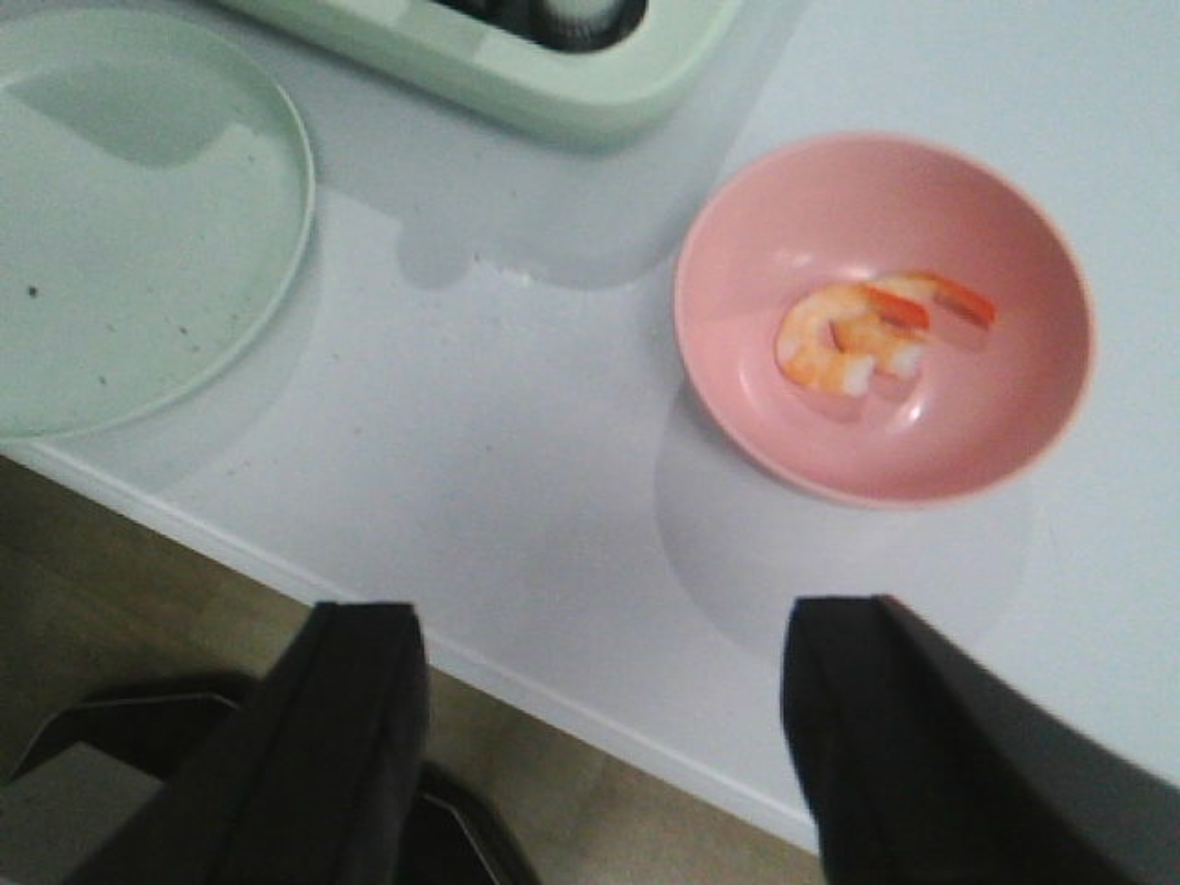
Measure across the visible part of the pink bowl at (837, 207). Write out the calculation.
Physical size ≈ 13.3 cm
Opposite edges: (675, 320), (1090, 320)
Size in pixels = 1090 - 675 = 415 px
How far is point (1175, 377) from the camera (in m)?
0.35
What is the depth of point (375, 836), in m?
0.09
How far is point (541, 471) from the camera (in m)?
0.33
